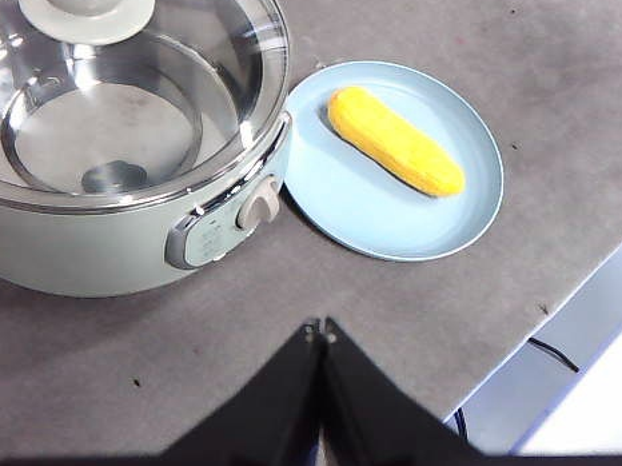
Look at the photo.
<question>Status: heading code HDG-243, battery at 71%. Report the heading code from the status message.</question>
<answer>The heading code is HDG-243.</answer>
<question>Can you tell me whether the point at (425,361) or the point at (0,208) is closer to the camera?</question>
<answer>The point at (0,208).</answer>
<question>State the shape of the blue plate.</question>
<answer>The blue plate is round.</answer>
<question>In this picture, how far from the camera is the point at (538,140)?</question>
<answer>About 57.5cm.</answer>
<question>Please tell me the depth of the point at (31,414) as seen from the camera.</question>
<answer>About 39.2cm.</answer>
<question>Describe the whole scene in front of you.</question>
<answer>A pale green electric cooking pot with a clear lid sits on a grey-brown tabletop, next to a light blue plate with a yellow, corn-like item on it. A dark gripper shows at the bottom edge, and a cable is visible beyond the table's edge at the lower right.</answer>
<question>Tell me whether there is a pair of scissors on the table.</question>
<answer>No, there are no scissors visible on the table.</answer>
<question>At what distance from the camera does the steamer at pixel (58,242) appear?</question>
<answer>About 33.3cm.</answer>
